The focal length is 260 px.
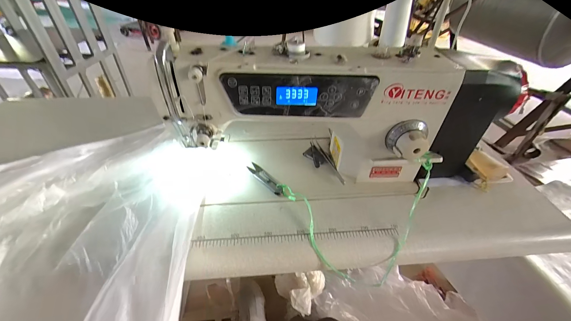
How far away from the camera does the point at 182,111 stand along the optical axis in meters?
0.37

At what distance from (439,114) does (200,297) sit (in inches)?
37.05

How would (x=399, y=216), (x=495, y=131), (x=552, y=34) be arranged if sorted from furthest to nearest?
(x=552, y=34), (x=495, y=131), (x=399, y=216)

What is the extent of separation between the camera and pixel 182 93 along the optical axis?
13.61 inches

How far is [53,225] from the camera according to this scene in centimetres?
36.9

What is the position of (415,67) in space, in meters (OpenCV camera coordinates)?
(0.177, -0.127, 0.348)

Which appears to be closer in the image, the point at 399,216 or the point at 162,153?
the point at 399,216

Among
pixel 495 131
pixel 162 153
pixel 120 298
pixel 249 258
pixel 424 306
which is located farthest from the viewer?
pixel 495 131

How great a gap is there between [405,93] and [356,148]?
0.358 feet

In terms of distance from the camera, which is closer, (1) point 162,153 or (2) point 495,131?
(1) point 162,153

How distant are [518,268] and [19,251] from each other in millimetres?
881

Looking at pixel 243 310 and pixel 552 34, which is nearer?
pixel 243 310

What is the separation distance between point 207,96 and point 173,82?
0.152 ft

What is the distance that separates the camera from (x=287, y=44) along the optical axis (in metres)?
0.35

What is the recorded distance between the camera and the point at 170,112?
363mm

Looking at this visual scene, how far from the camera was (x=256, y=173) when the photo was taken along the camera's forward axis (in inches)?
19.00

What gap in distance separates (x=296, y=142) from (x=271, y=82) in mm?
227

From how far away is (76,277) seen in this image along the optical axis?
0.34m

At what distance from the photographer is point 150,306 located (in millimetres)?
304

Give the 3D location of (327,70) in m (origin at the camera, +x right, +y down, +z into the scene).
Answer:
(0.055, -0.117, 0.333)

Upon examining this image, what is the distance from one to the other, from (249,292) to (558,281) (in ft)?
2.42

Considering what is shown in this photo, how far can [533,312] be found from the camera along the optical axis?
0.50m

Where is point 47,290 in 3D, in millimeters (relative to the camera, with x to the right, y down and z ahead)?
(-304, 166, 326)
